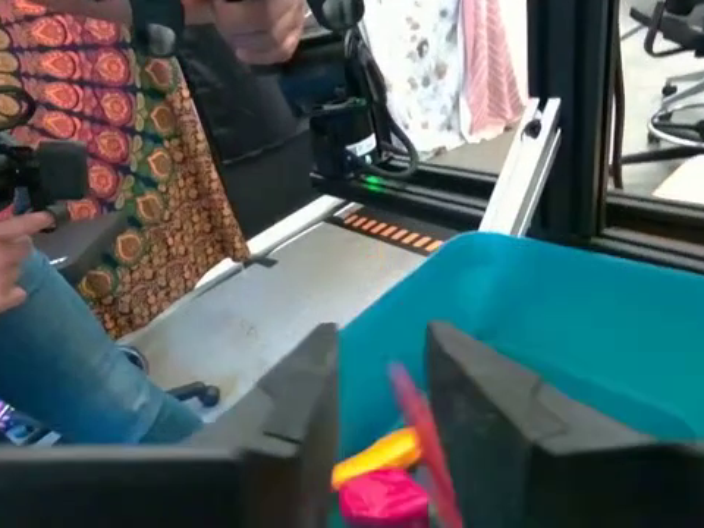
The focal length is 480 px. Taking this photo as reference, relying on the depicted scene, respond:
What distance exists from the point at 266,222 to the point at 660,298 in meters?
2.03

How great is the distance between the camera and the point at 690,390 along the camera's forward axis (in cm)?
20.0

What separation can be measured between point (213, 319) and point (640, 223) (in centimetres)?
160.3

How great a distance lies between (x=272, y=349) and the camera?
1.52 metres

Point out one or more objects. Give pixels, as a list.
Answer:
- thin red chilli (418,426)

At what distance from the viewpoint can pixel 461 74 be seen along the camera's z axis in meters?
2.63

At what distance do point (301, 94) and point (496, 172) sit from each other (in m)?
0.19

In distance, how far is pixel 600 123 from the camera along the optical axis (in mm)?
271

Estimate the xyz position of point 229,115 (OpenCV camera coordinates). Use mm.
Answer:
(-503, -610, 1924)

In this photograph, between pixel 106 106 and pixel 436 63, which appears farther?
pixel 436 63

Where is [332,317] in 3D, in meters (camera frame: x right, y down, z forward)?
(-0.068, 0.180, 1.606)

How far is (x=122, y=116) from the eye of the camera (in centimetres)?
159.3

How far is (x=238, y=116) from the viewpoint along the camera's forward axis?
1.95 metres

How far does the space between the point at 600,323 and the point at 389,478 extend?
116 millimetres

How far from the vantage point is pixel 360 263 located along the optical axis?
6.149 feet

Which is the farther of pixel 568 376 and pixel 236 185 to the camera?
pixel 236 185

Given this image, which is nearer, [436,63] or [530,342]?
[530,342]

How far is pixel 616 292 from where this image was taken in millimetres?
207
